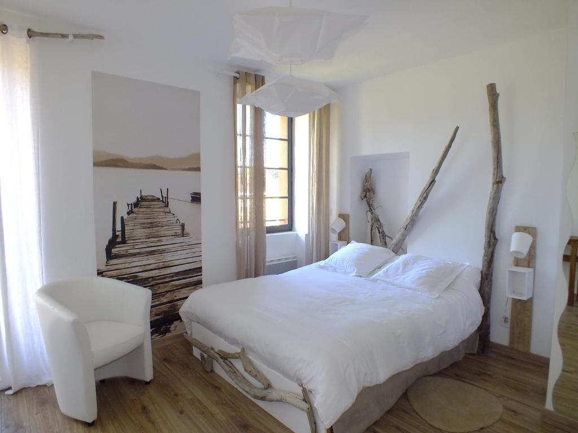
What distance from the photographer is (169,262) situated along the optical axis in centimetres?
335

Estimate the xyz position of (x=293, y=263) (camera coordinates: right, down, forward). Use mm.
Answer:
(53, 587, 4531)

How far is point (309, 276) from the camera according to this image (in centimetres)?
342

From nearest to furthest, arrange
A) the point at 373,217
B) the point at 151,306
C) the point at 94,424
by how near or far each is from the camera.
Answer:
the point at 94,424 → the point at 151,306 → the point at 373,217

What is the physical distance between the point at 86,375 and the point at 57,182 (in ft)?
4.80

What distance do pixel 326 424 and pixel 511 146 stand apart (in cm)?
266

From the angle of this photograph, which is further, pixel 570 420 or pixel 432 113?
pixel 432 113

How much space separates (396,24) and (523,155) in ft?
4.91

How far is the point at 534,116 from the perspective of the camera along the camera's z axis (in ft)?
9.55

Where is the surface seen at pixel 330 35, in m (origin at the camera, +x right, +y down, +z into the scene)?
(0.21, -0.91, 1.80)

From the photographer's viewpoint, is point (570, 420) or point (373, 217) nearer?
point (570, 420)

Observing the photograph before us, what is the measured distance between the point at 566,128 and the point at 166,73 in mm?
3077

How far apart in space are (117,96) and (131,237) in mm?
1191

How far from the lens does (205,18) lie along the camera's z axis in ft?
8.59

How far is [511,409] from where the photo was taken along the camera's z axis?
2.28m

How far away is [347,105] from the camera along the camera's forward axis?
171 inches

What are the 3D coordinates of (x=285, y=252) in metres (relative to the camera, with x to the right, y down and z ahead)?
(-0.04, 0.45, 4.49)

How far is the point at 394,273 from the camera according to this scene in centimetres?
320

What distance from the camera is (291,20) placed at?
169cm

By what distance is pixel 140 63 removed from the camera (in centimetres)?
311

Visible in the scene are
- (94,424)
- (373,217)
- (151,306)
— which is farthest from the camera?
(373,217)

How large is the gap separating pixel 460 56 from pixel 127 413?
12.8ft

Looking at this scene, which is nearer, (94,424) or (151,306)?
(94,424)
